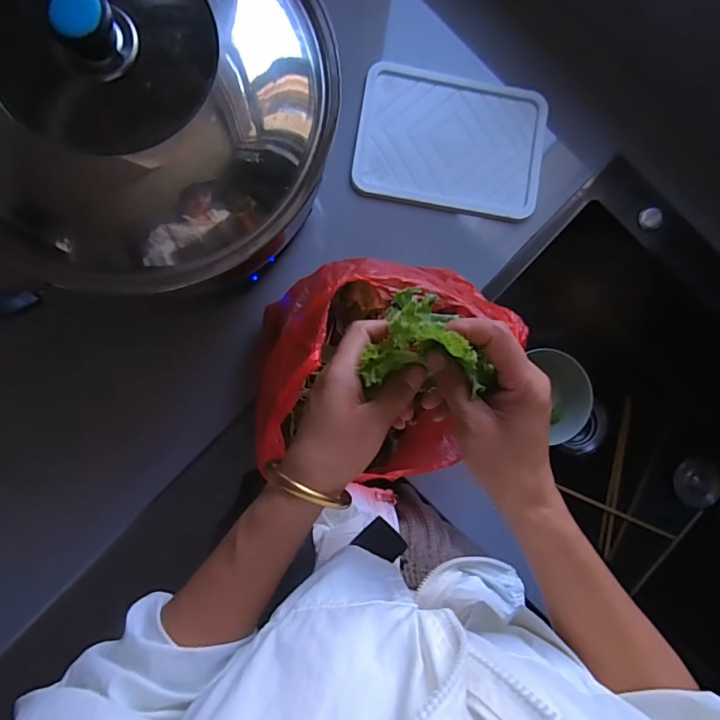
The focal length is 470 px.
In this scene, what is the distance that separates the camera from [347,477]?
0.924ft

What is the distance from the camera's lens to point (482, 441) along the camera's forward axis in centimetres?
27.1

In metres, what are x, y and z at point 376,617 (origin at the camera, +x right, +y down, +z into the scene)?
(0.008, 0.130, 0.236)

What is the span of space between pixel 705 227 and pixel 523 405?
658 mm

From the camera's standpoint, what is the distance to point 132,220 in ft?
1.376

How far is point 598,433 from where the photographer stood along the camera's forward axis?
0.794 m

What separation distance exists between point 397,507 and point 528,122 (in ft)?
1.718

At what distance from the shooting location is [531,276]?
956 millimetres

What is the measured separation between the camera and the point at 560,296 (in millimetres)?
920

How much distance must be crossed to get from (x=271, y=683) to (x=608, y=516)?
0.751 metres

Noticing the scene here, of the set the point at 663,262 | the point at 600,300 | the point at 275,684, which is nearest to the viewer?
the point at 275,684

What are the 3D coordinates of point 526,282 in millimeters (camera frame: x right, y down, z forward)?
(348, -161, 973)

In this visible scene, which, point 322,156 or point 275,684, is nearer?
point 275,684

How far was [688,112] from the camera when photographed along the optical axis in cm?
65.6

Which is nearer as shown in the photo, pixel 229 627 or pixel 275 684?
pixel 275 684

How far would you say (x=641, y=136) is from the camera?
730 mm

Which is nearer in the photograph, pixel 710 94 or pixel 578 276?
pixel 710 94

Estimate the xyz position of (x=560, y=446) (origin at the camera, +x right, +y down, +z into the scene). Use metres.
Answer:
(0.343, 0.148, 0.799)

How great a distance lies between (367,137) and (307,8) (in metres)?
0.229

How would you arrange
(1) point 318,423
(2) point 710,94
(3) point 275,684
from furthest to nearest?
(2) point 710,94 → (1) point 318,423 → (3) point 275,684

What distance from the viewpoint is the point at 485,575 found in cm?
40.8

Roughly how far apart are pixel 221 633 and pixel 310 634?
8.6 centimetres

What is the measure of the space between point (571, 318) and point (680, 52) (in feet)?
1.448
